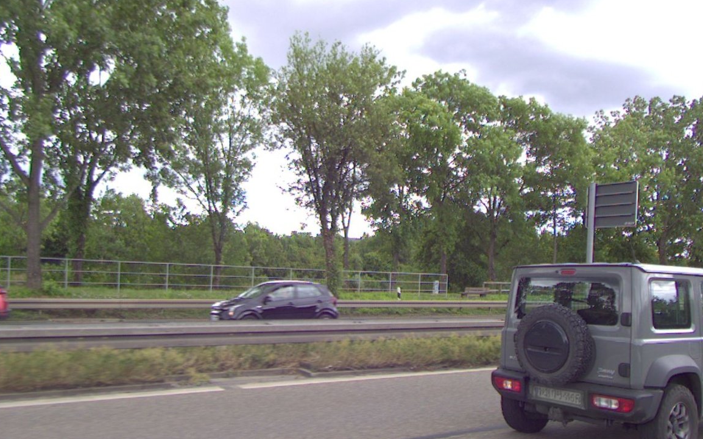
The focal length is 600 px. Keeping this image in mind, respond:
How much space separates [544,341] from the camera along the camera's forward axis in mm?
4428

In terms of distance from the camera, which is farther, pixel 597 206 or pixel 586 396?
pixel 597 206

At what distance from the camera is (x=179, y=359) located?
880cm

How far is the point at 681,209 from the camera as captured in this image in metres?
54.6

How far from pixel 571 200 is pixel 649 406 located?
4314 cm

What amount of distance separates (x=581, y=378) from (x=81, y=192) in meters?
28.7

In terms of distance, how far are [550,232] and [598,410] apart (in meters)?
56.7

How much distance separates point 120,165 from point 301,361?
17.9m

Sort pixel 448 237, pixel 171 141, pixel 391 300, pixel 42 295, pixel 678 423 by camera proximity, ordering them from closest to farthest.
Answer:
pixel 678 423, pixel 42 295, pixel 171 141, pixel 391 300, pixel 448 237

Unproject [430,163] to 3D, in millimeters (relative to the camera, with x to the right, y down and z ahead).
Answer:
(4938, -3344, 38822)

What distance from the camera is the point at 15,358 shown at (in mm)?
7104

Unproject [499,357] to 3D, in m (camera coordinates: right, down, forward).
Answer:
(1.11, 1.00, 4.52)

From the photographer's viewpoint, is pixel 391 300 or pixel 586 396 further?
pixel 391 300

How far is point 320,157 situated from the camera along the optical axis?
2841 centimetres

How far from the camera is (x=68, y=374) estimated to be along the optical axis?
292 inches

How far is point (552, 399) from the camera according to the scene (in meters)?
4.28

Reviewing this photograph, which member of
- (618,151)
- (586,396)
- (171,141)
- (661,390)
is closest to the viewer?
(586,396)

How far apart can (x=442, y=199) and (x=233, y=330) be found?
3312cm

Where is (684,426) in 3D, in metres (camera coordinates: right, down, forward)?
(3.50, 2.10, 6.35)

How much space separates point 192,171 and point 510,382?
104ft

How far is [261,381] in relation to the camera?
8263mm

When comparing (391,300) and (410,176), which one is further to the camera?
(410,176)

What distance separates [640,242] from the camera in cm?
5049
